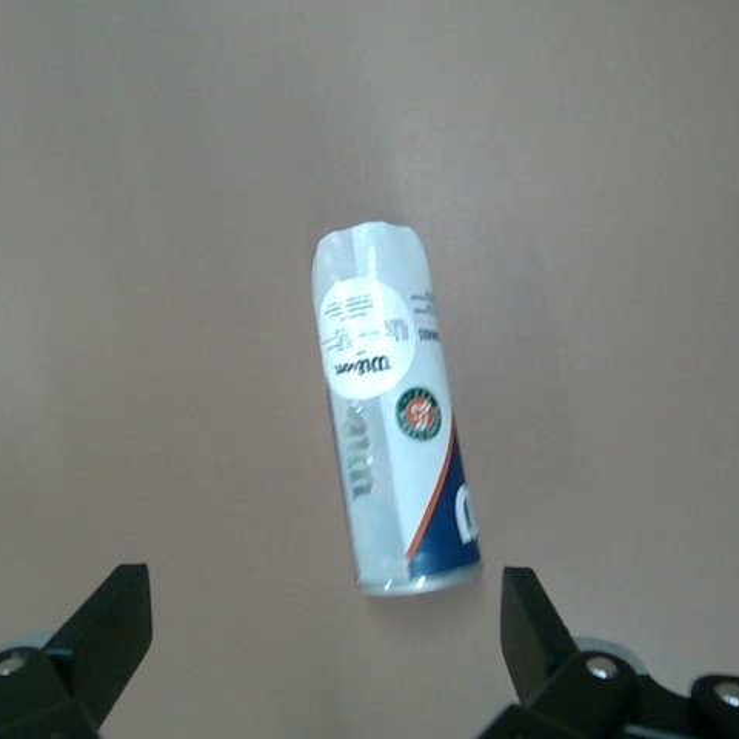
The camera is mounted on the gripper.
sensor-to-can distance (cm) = 32.9
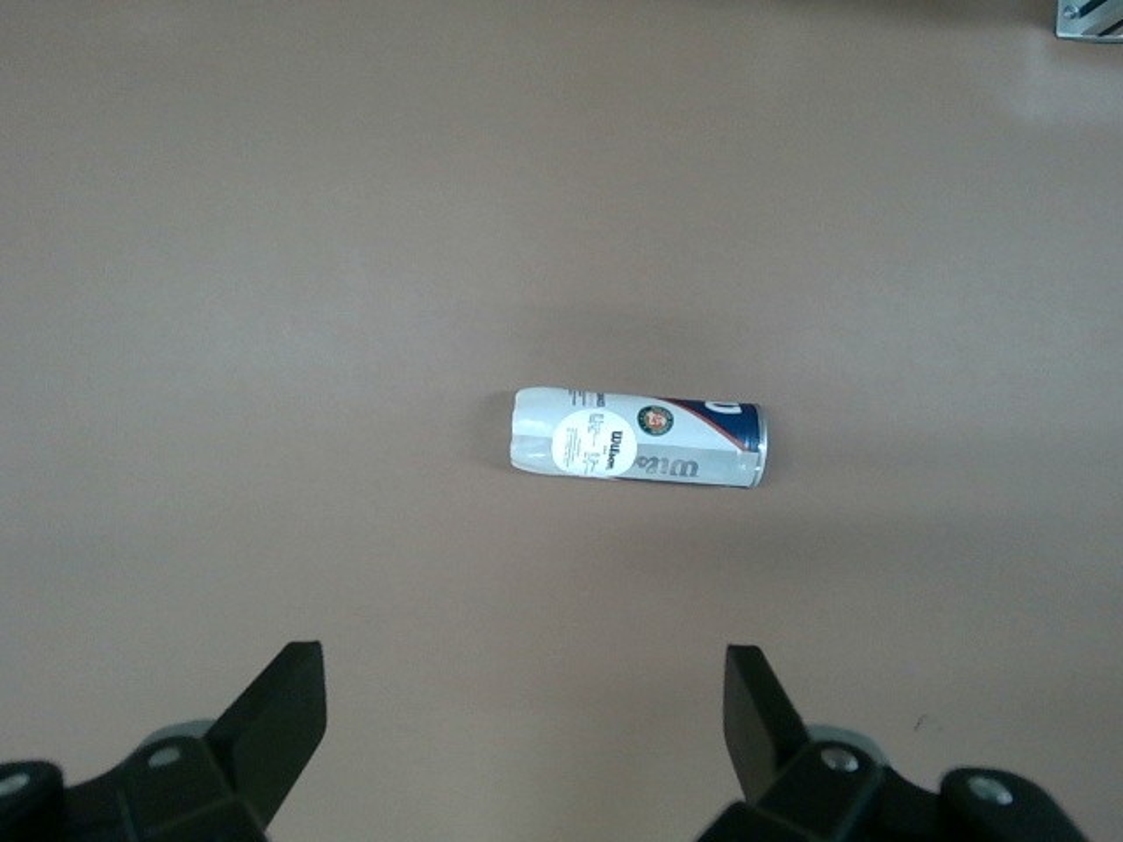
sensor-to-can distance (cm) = 56.2
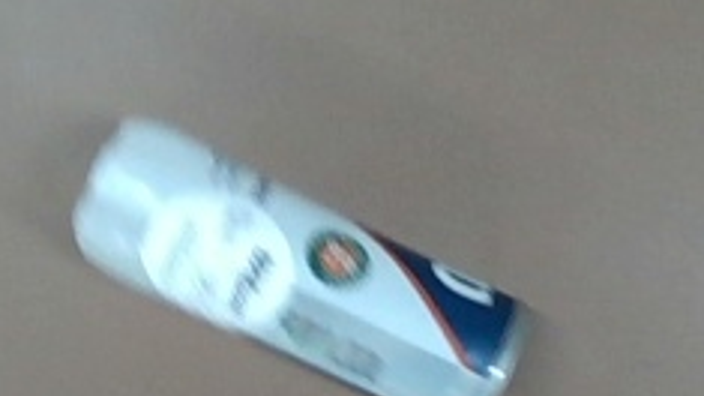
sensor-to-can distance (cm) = 53.3
